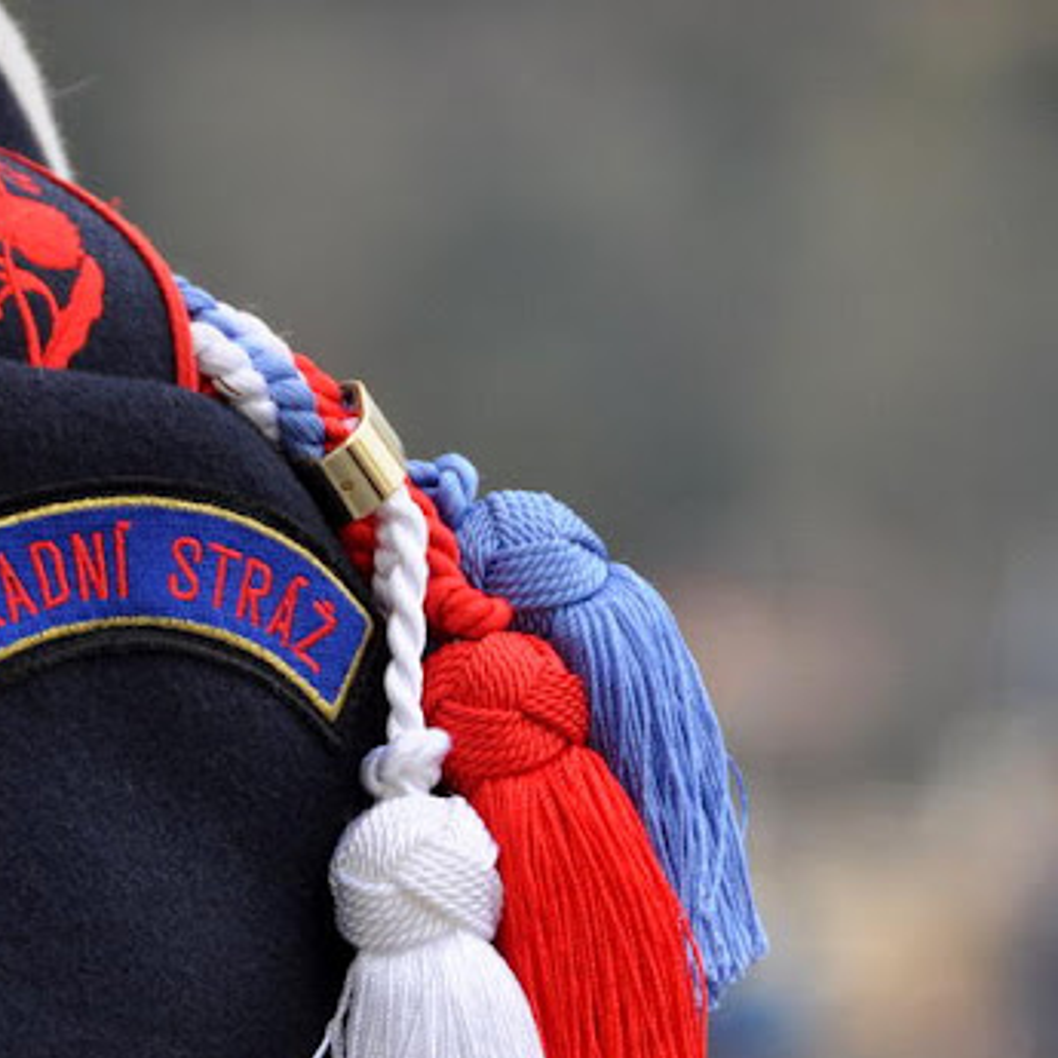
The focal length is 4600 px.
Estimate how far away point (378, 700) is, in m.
0.702
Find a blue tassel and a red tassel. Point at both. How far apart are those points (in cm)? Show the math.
Blue tassel: at (630, 706), depth ≈ 70.2 cm
Red tassel: at (578, 915), depth ≈ 69.2 cm
Difference in the image plane ≈ 3.3 cm
Depth difference = 70.2 - 69.2 = 1.0 cm
Distance = √(difference in the image plane² + depth difference²) = √(3.3² + 1.0²) = 3.4 cm
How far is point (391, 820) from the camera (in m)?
0.681
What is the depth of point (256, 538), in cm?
68.3
